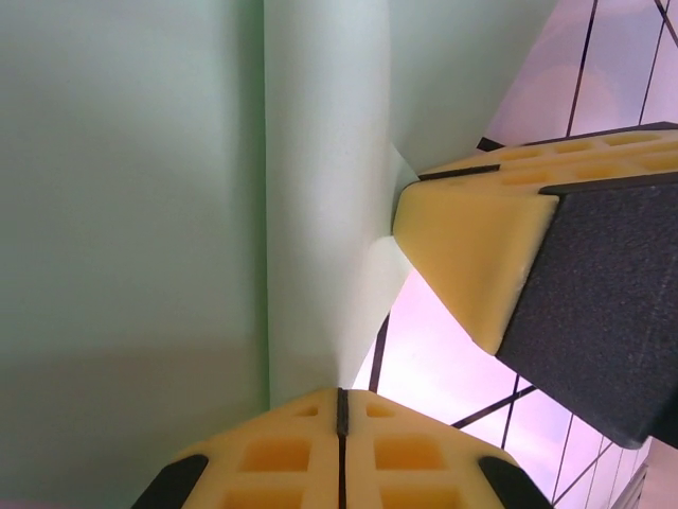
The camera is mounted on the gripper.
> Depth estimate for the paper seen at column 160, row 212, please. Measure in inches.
2.7 in
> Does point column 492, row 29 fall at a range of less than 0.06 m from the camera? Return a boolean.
False
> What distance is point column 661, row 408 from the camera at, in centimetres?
7.2 cm
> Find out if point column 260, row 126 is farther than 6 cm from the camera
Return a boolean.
True
